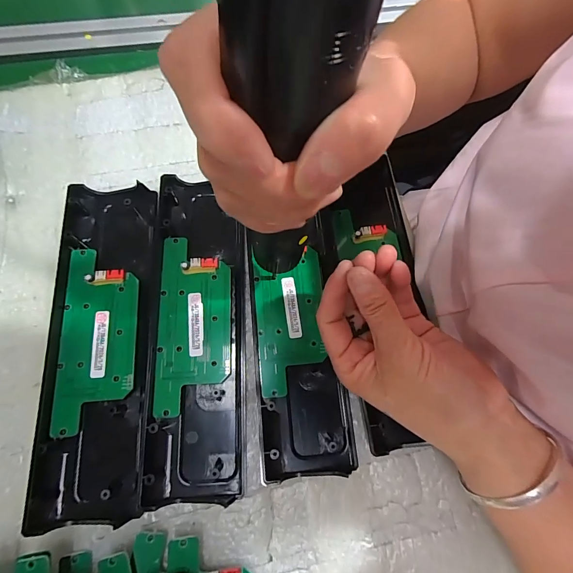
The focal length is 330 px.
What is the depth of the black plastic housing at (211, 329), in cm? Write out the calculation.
Endpoints: (204, 181), (191, 503)
Real size ~ 25.0 cm
Apparent size = sqrt((204 - 191)**2 + (503 - 181)**2) = 322 px
Distance = focal length * real size / apparent size = 330 * 25.0 / 322 = 25.6 cm
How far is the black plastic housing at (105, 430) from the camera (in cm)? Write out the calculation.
Endpoints: (99, 191), (79, 523)
Real size ~ 25.1 cm
Apparent size = sqrt((99 - 79)**2 + (523 - 191)**2) = 333 px
Distance = focal length * real size / apparent size = 330 * 25.1 / 333 = 24.9 cm
